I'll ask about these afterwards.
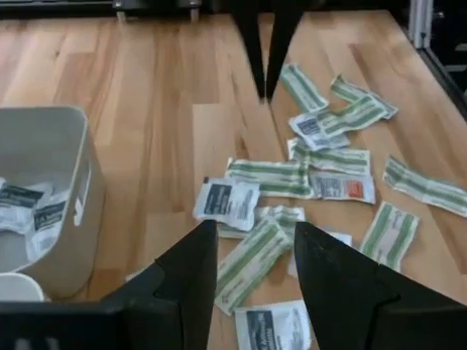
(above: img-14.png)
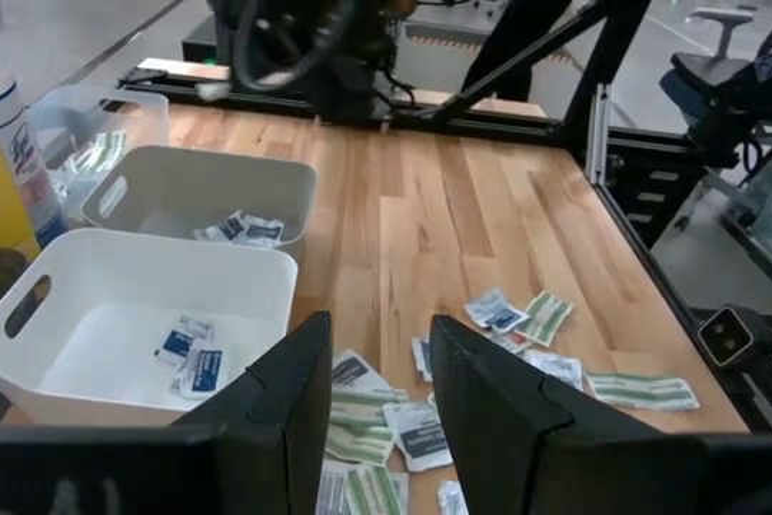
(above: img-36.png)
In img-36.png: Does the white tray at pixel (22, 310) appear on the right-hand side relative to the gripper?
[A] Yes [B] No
B
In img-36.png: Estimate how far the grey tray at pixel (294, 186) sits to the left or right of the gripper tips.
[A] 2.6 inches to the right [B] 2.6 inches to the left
B
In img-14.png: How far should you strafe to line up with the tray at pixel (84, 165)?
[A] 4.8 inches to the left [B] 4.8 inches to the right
A
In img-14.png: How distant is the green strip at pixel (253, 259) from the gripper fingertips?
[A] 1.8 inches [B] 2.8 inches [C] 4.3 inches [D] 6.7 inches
D
